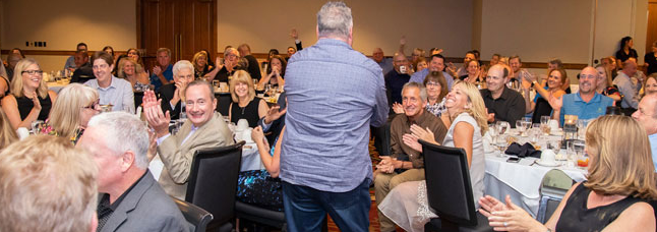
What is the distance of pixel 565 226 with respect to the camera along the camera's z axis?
2.19m

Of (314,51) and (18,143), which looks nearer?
(18,143)

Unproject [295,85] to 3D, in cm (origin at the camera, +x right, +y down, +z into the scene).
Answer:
(-14, -13, 282)

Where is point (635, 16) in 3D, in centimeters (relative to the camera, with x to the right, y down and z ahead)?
(548, -177, 1189)

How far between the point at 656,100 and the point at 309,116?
1.83 meters

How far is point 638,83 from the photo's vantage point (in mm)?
8687

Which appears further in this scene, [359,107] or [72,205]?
[359,107]

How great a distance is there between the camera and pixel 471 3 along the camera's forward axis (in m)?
13.8

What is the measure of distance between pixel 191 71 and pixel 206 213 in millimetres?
4054

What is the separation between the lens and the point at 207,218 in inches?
81.3

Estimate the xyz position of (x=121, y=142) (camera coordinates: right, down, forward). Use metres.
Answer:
(-0.62, 0.08, 2.03)

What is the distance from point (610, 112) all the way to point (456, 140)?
7.50 ft

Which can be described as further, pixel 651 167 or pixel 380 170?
pixel 380 170

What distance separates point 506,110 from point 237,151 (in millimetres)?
3167

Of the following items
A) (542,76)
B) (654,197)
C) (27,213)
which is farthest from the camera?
(542,76)

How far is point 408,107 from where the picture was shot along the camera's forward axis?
4.46 meters

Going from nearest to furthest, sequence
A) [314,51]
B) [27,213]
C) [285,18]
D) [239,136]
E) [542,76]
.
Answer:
[27,213], [314,51], [239,136], [542,76], [285,18]

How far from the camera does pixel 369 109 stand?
2.87m

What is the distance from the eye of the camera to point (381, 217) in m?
4.32

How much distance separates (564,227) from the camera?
2196 millimetres

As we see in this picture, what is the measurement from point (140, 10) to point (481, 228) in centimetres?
1208

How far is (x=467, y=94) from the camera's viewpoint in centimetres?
417

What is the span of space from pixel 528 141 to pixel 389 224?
3.75 feet
